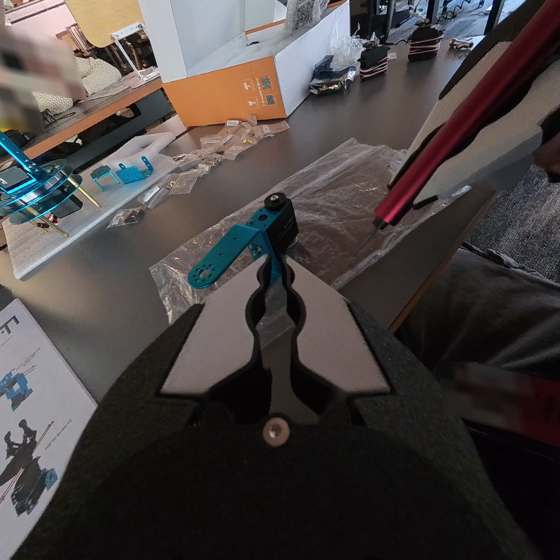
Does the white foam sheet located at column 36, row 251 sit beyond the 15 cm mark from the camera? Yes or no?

yes

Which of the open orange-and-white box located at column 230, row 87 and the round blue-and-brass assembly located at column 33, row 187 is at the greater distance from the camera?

the open orange-and-white box

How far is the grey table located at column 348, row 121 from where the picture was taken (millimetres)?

358 mm

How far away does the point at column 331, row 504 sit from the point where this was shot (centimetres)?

4.2 cm

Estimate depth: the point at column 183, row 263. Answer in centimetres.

26.5 cm

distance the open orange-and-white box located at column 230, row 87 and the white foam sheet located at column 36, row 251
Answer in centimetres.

42.8 cm

